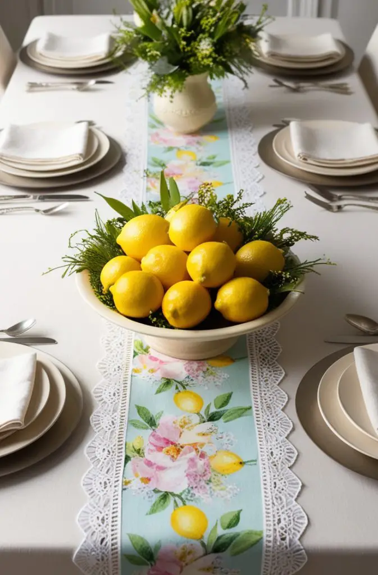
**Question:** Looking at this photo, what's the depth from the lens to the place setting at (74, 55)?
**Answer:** Around 260.7 centimetres.

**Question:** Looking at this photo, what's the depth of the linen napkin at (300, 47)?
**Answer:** Around 267.7 centimetres.

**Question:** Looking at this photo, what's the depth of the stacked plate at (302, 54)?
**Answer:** Around 263.3 centimetres.

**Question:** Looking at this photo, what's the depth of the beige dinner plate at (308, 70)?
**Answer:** Around 262.2 centimetres.

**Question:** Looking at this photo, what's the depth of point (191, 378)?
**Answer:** Around 173.3 centimetres.

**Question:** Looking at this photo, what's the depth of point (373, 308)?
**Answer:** Around 185.1 centimetres.

